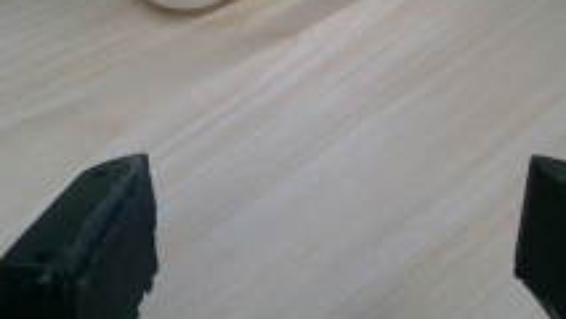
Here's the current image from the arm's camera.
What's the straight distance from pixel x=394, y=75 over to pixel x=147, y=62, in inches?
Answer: 3.7 in.
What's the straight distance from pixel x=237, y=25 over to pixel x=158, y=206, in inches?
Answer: 3.5 in.
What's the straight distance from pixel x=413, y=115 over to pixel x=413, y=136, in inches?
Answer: 0.4 in.
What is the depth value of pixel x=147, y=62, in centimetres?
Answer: 21.5 cm.
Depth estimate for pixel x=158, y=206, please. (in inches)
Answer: 7.1 in.
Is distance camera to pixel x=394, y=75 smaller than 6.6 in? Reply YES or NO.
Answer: NO.
